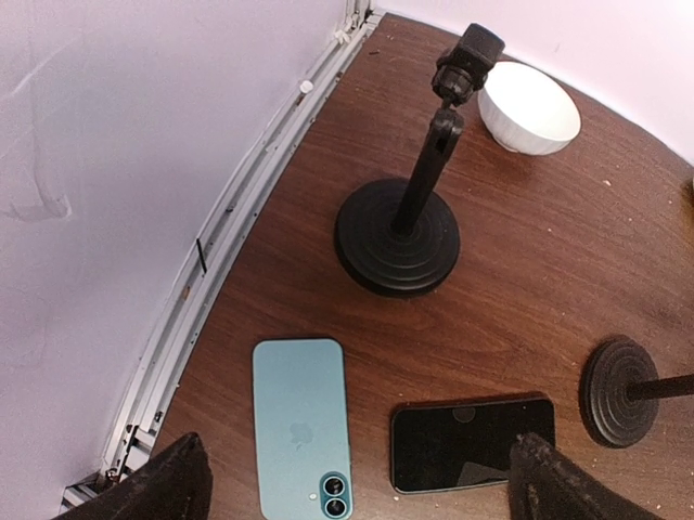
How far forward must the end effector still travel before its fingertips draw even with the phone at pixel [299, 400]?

~137mm.

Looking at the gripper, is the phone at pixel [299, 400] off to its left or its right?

Left.

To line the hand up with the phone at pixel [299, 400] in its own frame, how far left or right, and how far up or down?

Left by 46mm, down by 113mm.

